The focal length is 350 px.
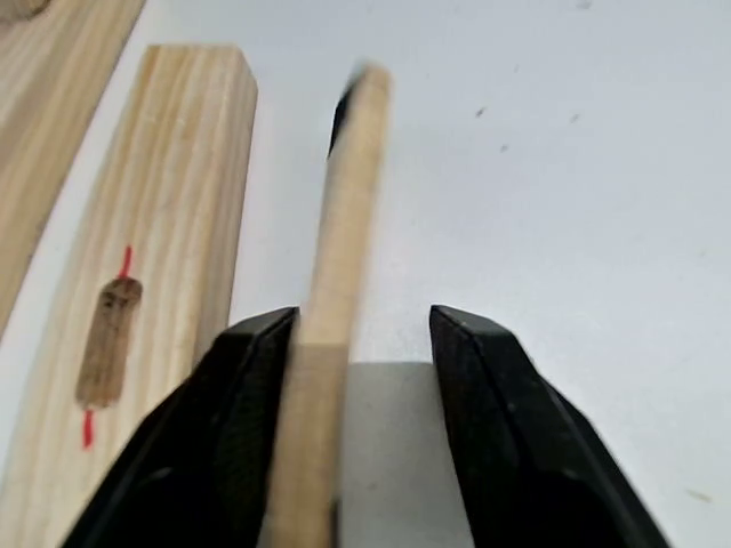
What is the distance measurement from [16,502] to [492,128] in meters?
0.171

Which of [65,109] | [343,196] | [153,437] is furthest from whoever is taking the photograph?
[65,109]

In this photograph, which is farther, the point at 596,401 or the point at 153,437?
the point at 596,401

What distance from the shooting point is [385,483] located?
0.084 m

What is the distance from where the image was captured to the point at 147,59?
128 mm

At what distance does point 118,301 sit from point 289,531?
7.3 centimetres

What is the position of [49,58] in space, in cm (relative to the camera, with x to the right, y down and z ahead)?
(-12.5, -9.4, 13.5)

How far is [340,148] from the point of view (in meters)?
0.119

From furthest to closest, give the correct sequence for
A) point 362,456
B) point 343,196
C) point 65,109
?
1. point 65,109
2. point 343,196
3. point 362,456

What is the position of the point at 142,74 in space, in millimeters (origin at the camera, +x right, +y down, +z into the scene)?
(-81, -80, 126)

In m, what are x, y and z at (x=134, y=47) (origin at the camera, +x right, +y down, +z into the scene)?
(-0.112, -0.120, 0.167)

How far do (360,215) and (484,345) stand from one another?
0.060m

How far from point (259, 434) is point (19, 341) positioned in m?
0.106

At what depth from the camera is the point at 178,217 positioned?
0.102m

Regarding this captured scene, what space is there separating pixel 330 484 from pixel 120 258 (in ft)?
0.276

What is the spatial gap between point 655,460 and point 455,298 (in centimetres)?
6.0

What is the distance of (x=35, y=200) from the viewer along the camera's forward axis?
0.127 metres

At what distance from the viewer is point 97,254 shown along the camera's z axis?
3.94 inches

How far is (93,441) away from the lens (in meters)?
0.081

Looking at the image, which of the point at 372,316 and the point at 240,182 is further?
the point at 240,182

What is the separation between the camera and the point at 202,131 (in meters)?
0.114

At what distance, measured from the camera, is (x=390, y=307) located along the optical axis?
0.330 feet

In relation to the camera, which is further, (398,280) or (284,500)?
(398,280)
